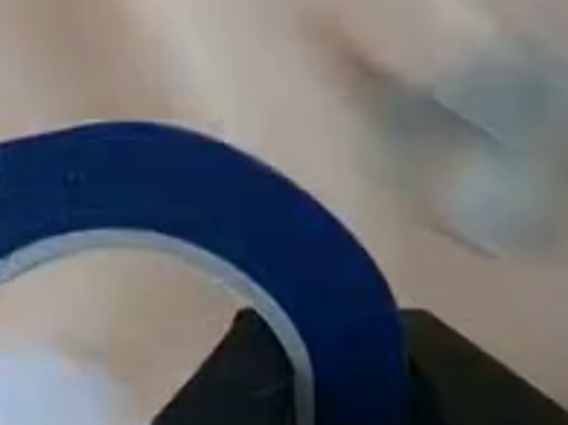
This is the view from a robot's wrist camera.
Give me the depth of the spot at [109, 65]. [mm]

310 mm

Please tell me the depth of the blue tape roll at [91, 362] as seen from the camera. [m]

0.307 m

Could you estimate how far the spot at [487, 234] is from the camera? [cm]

25.9 cm

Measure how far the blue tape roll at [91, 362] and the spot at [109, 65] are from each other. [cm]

9.8 cm

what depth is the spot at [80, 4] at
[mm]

316 mm

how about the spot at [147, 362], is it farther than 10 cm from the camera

Yes

